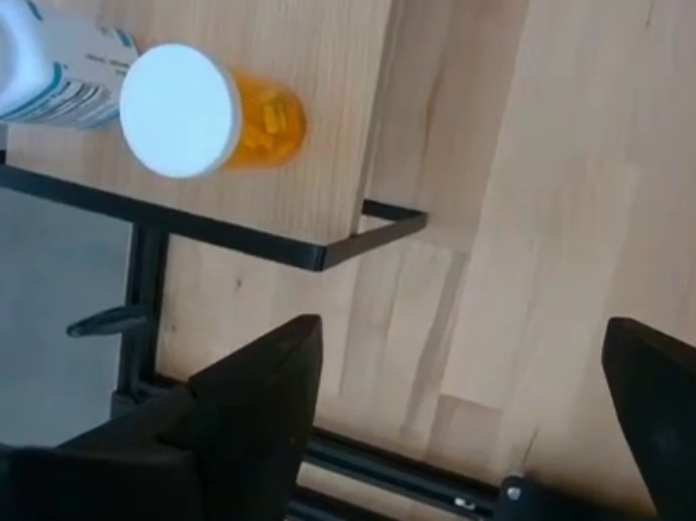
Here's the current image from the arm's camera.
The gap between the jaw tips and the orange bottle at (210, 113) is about 13.3 cm.
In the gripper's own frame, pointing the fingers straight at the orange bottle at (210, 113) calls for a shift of 8.1 cm left and 3.5 cm up.
